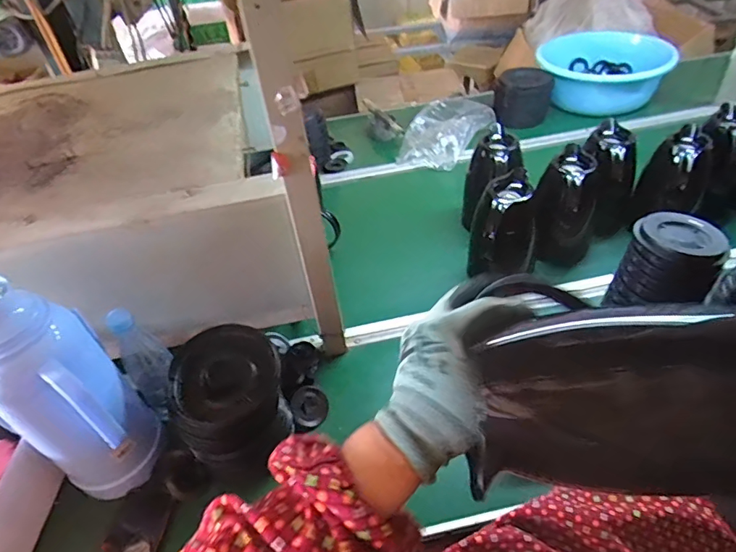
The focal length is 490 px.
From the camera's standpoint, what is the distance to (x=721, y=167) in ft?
3.233

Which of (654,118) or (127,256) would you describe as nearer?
(127,256)

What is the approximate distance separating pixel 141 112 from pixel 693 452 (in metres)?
0.937

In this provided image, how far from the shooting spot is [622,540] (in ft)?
1.570

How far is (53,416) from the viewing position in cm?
59.6

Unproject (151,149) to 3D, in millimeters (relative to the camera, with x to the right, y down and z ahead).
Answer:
(-350, -204, 795)

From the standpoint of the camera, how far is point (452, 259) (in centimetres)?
114.0

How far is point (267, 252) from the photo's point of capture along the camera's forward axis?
2.413ft

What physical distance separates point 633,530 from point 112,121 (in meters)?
0.960

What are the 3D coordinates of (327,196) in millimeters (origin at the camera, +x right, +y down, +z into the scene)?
(-104, -205, 1274)

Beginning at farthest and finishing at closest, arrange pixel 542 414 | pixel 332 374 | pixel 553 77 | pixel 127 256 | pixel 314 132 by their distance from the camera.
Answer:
pixel 553 77, pixel 314 132, pixel 332 374, pixel 127 256, pixel 542 414

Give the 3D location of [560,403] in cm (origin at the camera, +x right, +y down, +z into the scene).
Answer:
(12.3, 8.1, 31.5)

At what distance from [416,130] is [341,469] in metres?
1.304

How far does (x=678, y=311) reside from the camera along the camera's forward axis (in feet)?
1.124

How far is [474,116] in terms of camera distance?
132.8cm

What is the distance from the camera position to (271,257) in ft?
2.443

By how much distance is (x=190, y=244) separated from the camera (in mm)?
707

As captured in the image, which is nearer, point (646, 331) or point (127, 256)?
point (646, 331)

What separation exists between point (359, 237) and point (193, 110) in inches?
19.72

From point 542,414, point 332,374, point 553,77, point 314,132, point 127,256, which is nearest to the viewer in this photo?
point 542,414

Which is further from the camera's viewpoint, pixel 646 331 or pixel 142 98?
pixel 142 98

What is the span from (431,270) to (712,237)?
571 millimetres

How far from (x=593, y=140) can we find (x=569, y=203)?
0.176 metres
